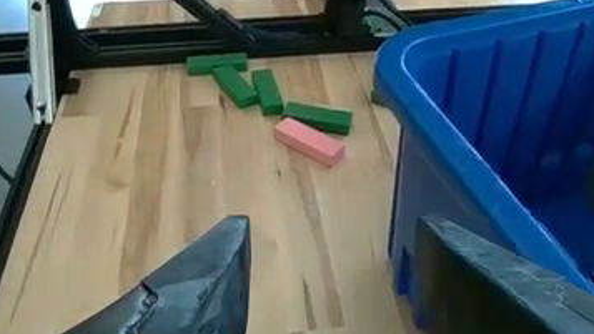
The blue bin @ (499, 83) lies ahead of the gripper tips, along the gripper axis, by 270 millimetres.
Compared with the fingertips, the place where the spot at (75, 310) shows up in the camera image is lower.
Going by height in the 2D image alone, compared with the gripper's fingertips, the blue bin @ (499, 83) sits higher.
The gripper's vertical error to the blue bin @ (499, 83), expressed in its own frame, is 37 millimetres down.
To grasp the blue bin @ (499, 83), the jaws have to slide right.
